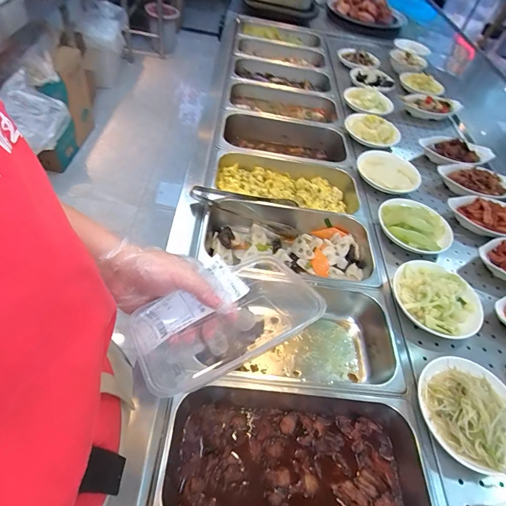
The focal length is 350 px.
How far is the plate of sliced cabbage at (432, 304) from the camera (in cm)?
57.5
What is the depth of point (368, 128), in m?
0.89
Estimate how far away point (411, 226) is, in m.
0.67
